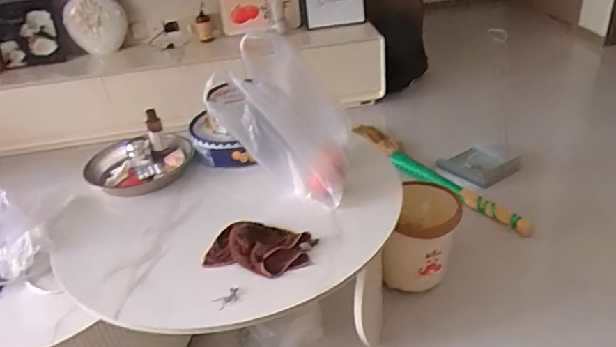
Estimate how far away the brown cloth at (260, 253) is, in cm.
94.7
